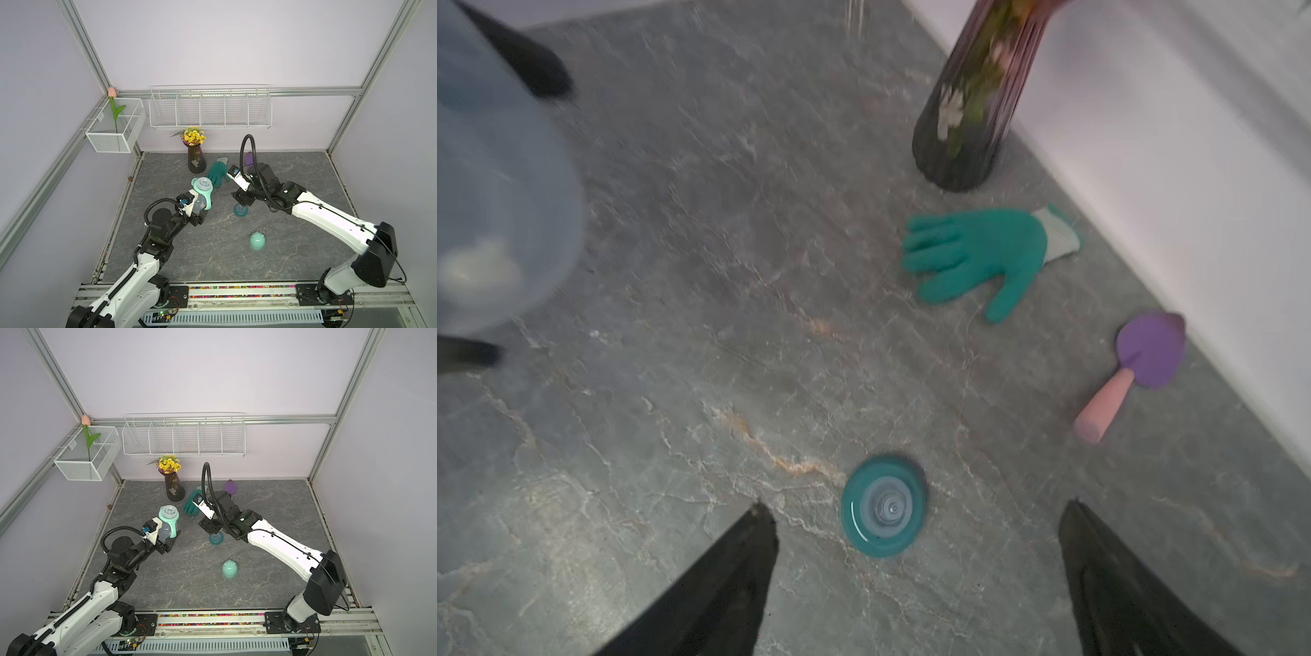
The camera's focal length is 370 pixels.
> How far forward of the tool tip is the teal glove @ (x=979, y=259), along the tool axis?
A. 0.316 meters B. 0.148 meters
A.
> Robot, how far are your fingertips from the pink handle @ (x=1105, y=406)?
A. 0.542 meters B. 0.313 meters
B.
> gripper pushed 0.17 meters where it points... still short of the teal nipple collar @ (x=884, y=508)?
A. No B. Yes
A.
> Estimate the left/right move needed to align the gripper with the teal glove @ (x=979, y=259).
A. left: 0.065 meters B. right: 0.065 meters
B.
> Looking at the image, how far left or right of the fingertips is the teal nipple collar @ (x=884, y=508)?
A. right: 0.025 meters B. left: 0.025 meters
B.
